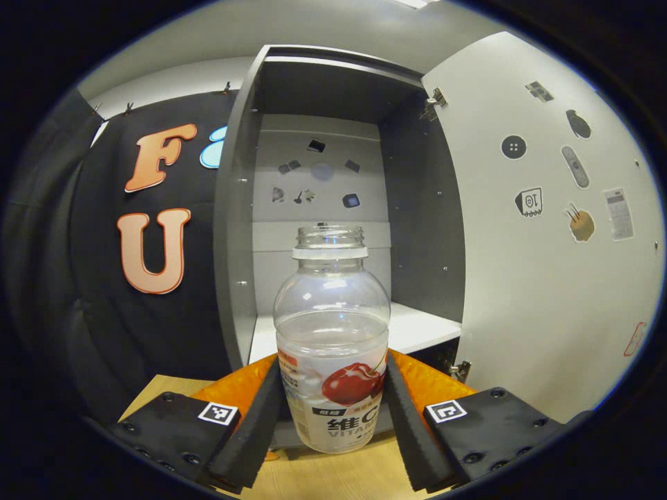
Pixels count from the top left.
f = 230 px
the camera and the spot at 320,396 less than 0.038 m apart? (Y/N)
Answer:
N.
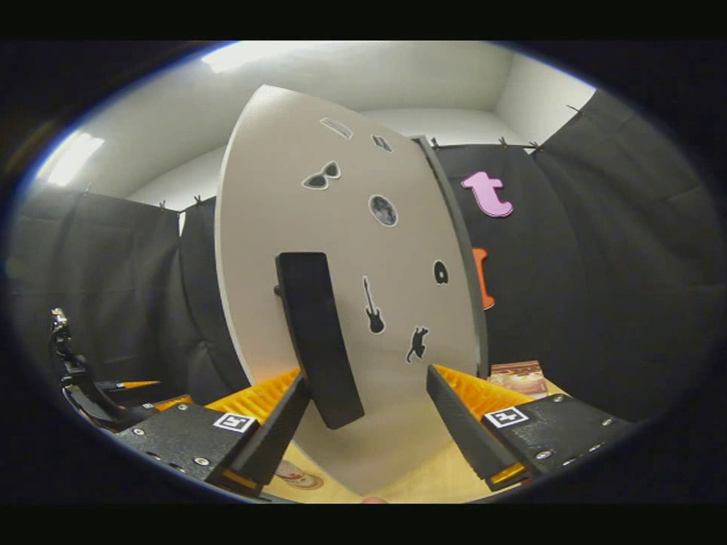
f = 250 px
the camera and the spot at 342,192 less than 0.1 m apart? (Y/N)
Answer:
N.
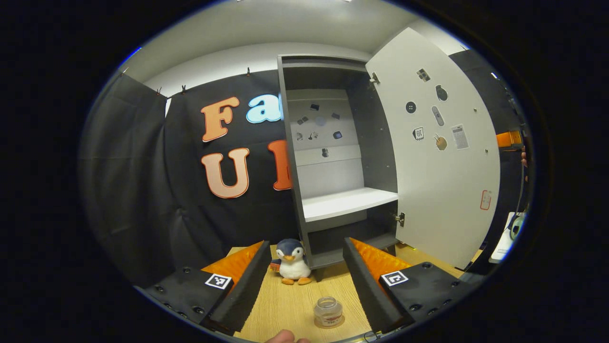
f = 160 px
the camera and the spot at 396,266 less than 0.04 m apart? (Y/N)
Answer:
N.
